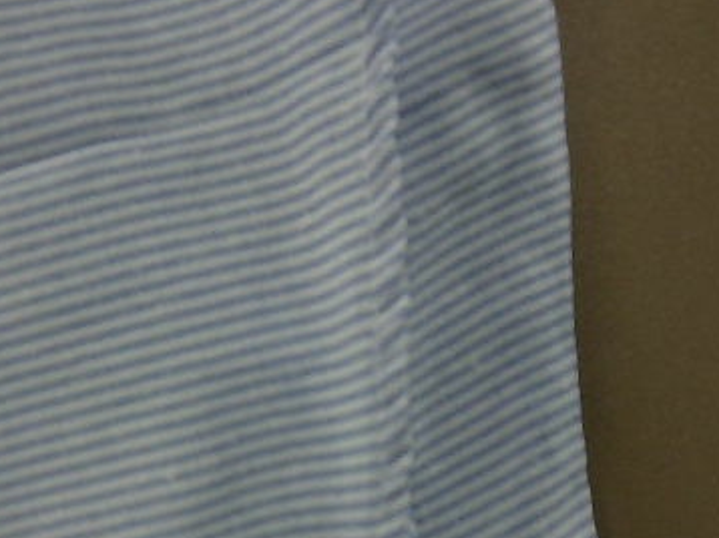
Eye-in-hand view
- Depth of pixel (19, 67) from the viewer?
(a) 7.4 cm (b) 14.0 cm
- (b) 14.0 cm
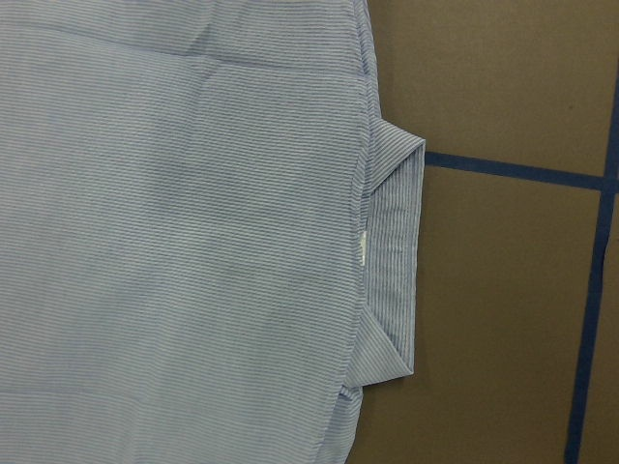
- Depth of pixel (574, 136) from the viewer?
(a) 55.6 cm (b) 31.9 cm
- (b) 31.9 cm
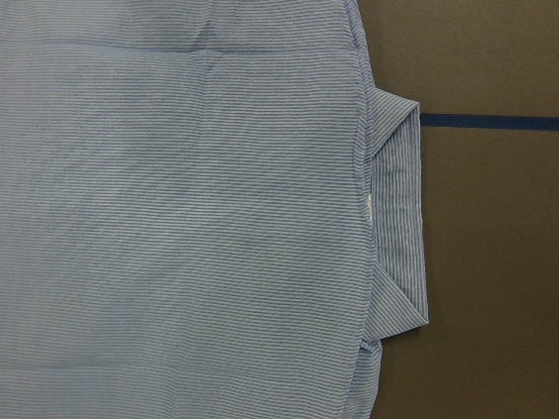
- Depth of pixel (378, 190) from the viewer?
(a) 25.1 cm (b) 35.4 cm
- (b) 35.4 cm
